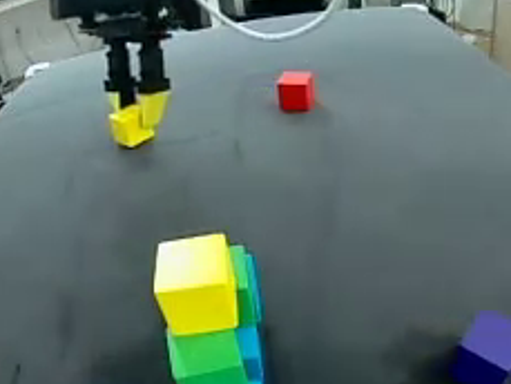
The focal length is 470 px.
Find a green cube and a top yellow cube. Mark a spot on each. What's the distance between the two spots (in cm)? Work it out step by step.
Green cube: at (208, 367), depth ~ 19.4 cm
Top yellow cube: at (193, 266), depth ~ 19.6 cm
Offset in the image plane ~ 4.3 cm
Depth offset = 19.6 - 19.4 = 0.2 cm
Straight-line distance = sqrt(offset in the image plane**2 + depth offset**2) = sqrt(4.3**2 + 0.2**2) = 4.3 cm
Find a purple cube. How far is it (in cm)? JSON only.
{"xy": [489, 351], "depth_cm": 21.0}
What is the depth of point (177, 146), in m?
0.445
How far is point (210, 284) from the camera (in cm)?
18.6
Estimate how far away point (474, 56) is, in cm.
53.4
